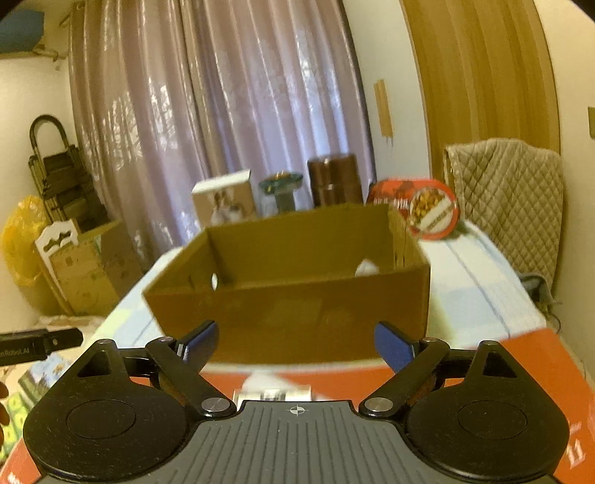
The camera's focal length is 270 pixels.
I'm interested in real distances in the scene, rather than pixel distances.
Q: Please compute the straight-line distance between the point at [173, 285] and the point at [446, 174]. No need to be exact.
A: The distance separating the point at [173, 285] and the point at [446, 174] is roughly 642 millimetres.
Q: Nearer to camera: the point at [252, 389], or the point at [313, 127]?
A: When the point at [252, 389] and the point at [313, 127] are compared by distance to the camera, the closer is the point at [252, 389].
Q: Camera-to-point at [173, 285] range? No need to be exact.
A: Measured from the camera, the point at [173, 285] is 372 millimetres away.
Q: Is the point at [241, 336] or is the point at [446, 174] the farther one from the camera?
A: Seen from the camera, of the point at [241, 336] and the point at [446, 174] the further one is the point at [446, 174].
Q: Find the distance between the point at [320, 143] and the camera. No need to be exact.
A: The z-distance from the camera to the point at [320, 143] is 1341 millimetres.
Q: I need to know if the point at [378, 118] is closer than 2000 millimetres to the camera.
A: Yes.
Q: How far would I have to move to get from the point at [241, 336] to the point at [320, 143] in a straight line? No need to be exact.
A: The straight-line distance between the point at [241, 336] and the point at [320, 143] is 1247 millimetres.
